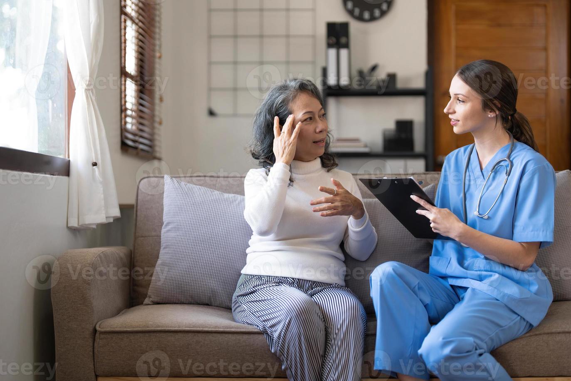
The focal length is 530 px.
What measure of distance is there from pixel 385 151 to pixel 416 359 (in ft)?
8.21

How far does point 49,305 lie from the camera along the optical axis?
5.73 feet

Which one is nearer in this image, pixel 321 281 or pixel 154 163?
pixel 321 281

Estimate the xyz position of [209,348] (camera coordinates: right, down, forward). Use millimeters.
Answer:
(-210, 436, 1465)

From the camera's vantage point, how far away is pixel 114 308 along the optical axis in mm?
1689

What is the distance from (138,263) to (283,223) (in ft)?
2.08

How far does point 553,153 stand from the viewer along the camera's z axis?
3935mm

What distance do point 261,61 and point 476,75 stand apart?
2490mm

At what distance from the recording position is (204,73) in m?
3.87

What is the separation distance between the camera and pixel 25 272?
5.21 feet

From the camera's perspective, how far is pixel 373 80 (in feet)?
12.5

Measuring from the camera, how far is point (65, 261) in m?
1.52

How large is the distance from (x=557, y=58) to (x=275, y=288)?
336 cm

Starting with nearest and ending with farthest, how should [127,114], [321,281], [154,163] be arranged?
1. [321,281]
2. [127,114]
3. [154,163]

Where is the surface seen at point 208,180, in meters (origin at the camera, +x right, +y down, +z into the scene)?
(-0.30, -0.04, 2.07)

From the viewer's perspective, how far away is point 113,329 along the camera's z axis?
4.90 feet

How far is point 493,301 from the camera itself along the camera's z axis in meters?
1.39

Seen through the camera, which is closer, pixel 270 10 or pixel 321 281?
pixel 321 281

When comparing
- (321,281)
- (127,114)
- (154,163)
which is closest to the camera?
(321,281)

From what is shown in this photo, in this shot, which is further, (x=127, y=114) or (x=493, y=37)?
(x=493, y=37)

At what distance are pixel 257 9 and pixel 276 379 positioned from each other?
3.03 metres

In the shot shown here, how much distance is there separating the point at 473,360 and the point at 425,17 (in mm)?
3079

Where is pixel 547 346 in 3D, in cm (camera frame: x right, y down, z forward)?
(69, 41, 139)
